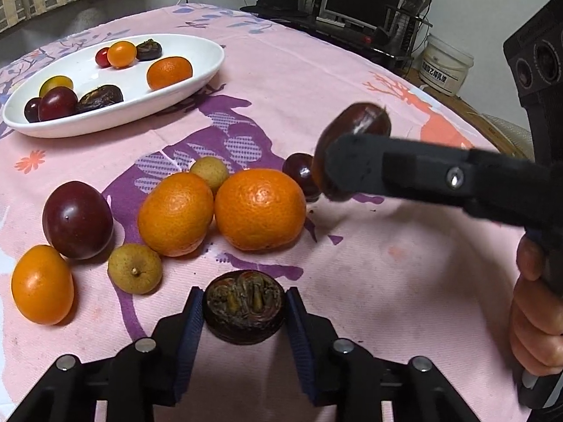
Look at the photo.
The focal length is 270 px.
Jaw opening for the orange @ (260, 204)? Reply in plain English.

It measures about 1.7 inches.

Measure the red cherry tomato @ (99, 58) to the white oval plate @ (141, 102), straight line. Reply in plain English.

approx 8.0 inches

